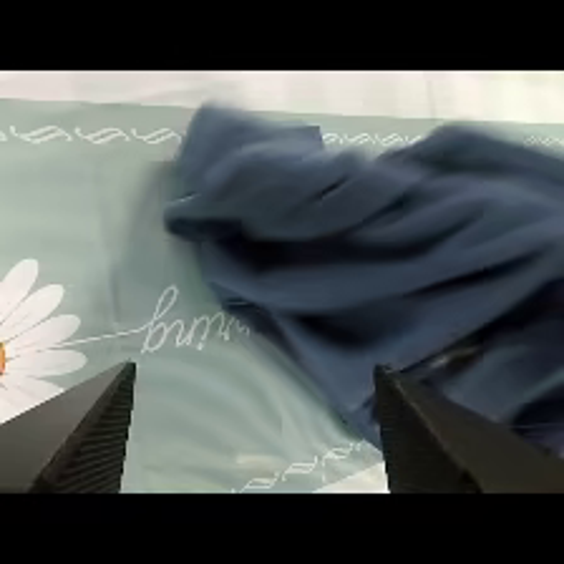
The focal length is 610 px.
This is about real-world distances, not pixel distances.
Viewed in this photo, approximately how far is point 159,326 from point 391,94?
0.279 m

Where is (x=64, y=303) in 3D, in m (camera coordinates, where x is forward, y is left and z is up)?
(0.322, 0.106, -0.006)

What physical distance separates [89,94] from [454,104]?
0.336m

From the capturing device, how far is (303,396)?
41.2 centimetres

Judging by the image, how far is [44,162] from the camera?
1.057 ft

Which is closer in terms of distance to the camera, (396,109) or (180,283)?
(180,283)

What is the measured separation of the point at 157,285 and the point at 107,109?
105 mm

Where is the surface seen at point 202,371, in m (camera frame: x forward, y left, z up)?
(0.368, 0.037, -0.048)

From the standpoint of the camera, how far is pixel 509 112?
586 mm

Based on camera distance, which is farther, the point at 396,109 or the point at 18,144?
the point at 396,109

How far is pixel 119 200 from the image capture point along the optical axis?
0.346 metres

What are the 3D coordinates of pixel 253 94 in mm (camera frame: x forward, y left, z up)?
(408, 7, 133)

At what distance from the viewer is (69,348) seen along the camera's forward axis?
322 mm

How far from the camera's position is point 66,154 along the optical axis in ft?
1.082

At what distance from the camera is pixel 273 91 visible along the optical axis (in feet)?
1.371

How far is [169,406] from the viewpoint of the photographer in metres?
0.354

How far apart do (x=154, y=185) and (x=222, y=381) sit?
0.127m

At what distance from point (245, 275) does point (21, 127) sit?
150mm

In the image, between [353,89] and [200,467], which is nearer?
[200,467]

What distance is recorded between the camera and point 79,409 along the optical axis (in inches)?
3.76

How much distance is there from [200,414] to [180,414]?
0.045 ft
